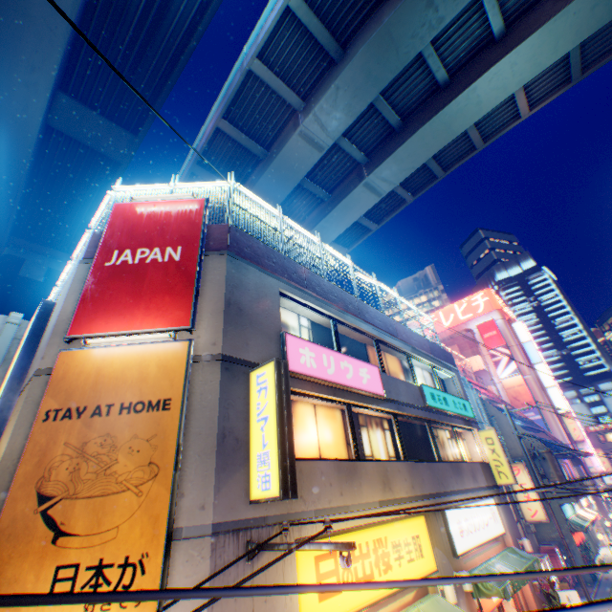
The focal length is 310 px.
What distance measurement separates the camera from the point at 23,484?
505 centimetres

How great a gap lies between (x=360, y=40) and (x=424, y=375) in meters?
16.5

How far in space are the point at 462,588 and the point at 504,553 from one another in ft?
13.3

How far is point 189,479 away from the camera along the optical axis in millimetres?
5301

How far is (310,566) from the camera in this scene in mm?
6008

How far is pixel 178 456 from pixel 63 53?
18866 mm

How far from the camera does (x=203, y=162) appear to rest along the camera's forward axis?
773 inches

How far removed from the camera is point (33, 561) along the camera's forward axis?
4523mm

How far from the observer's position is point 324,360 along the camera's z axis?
351 inches

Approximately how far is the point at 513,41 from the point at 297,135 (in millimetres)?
11172

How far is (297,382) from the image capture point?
25.9ft

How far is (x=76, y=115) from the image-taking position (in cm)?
1731

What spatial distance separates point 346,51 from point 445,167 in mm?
10684

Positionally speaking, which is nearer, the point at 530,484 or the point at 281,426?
the point at 281,426

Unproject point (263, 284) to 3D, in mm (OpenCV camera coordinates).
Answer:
(-1203, -608, 8648)

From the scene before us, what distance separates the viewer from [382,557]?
752 cm

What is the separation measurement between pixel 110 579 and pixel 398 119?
21.8m

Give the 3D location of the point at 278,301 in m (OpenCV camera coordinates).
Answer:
(-0.78, -0.12, 8.80)

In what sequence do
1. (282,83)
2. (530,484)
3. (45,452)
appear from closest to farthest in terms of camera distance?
(45,452) < (282,83) < (530,484)

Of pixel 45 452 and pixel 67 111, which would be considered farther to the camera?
pixel 67 111

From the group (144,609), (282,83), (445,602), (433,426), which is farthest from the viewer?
(282,83)

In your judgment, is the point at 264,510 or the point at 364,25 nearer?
the point at 264,510

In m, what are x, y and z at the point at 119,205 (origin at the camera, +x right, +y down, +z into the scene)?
(-5.36, -2.90, 8.78)
